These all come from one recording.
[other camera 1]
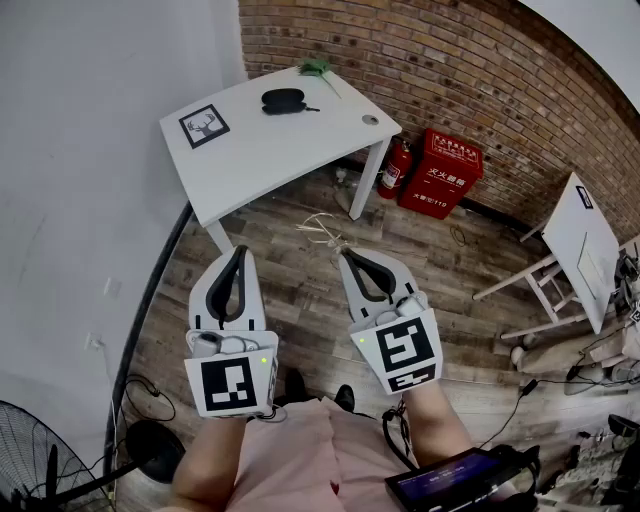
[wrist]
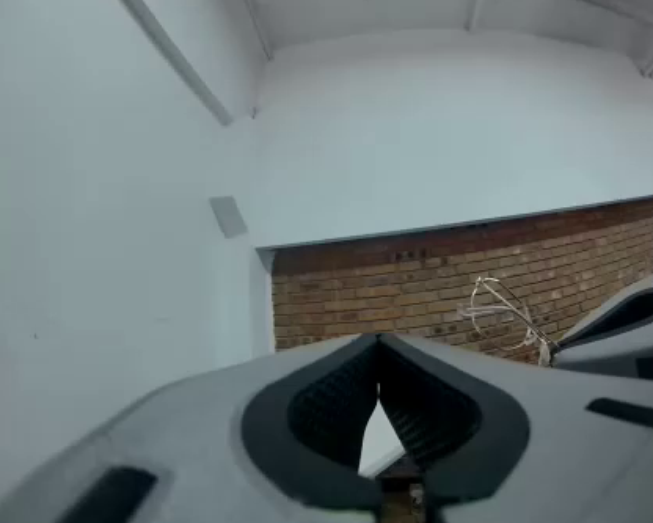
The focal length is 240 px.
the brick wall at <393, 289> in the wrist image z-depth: 1219 mm.
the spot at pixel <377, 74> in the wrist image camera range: 1259 mm.
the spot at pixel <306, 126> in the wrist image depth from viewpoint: 1320 mm.
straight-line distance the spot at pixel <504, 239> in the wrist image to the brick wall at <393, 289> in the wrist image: 700 mm.
